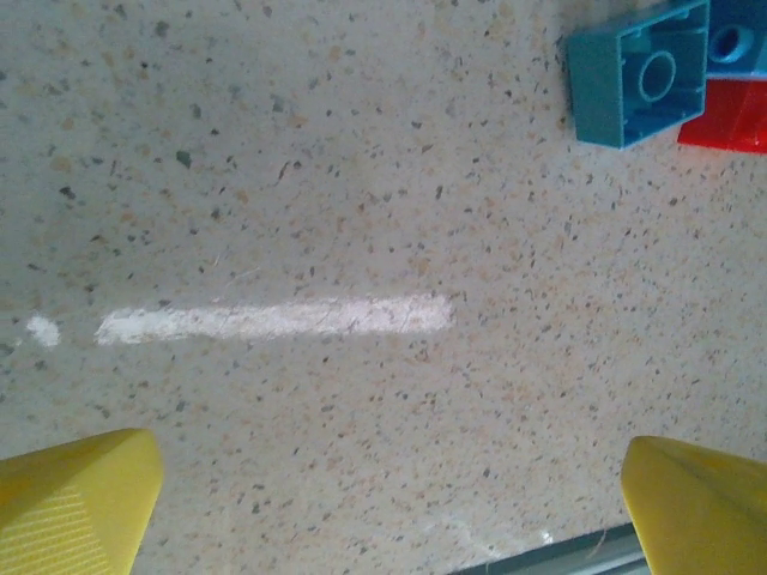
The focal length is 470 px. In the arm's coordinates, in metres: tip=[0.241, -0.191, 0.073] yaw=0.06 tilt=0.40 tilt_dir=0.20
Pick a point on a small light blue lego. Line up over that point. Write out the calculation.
Small light blue lego: at (638, 66)
Spot straight below the gripper: (312, 320)
Error right in the picture ≈ 0.091 m
Error up in the picture ≈ 0.073 m
Picture right, in the arm's axes = (cos(yaw), sin(yaw)) = (cos(0.06), sin(0.06)) = (0.998, 0.060)
Picture up, in the arm's axes = (-sin(yaw), cos(yaw)) = (-0.060, 0.998)
Move = error right × picture right + error up × picture up = 0.091 × (0.998, 0.060) + 0.073 × (-0.060, 0.998) = (0.086, 0.078) m
Goal = tip + move = (0.241, -0.191) + (0.086, 0.078) = (0.327, -0.113) m
Length of the move = √(0.086² + 0.078²) = 0.116 m
Lined up before moving (within 0.02 m)? 0.116 ≥ 0.02, so no
